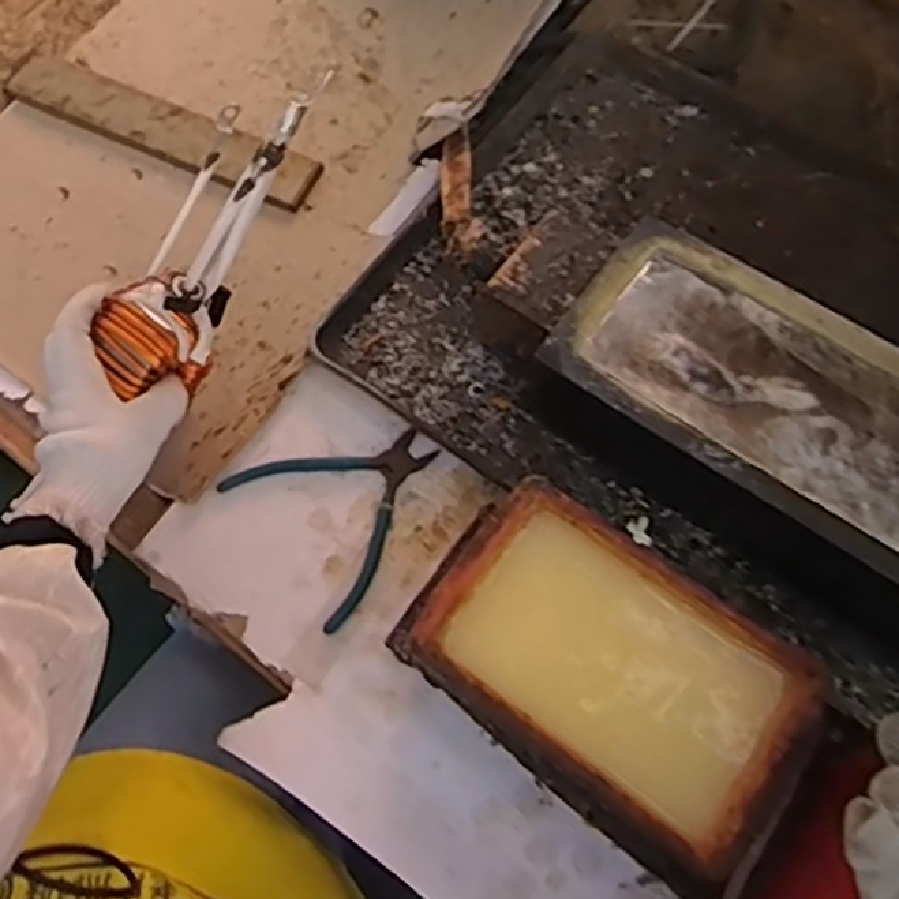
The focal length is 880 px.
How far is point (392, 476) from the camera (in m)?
0.601
